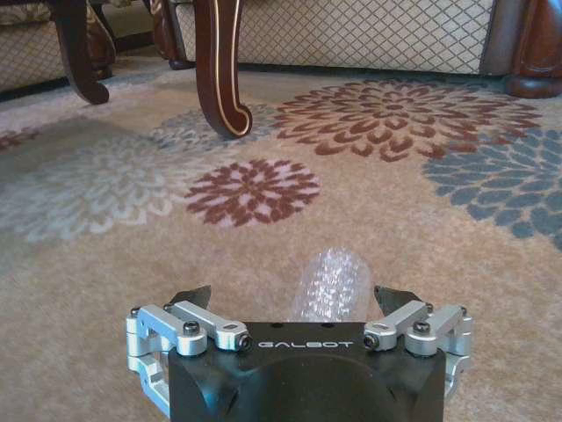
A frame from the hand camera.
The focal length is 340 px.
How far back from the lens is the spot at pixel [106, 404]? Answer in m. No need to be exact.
Estimated at 0.28 m.
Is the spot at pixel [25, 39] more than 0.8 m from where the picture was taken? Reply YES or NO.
YES
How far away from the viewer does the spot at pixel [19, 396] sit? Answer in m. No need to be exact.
It's about 0.30 m away.
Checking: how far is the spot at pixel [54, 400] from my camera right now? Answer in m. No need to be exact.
About 0.29 m.
